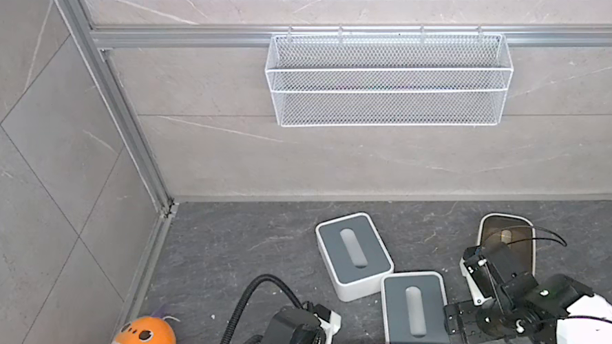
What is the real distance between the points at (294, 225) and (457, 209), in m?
0.39
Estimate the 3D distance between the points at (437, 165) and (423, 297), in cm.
36.5
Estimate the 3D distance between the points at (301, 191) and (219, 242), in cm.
24.2
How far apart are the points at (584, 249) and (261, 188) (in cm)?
78.0
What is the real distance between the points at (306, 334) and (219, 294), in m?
0.49
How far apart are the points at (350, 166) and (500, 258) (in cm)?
61.3
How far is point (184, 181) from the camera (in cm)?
123.8
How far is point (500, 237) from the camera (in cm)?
107.7
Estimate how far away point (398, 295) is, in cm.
99.5
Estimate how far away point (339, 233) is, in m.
1.11
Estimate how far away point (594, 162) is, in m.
1.20
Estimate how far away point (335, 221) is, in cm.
111.2
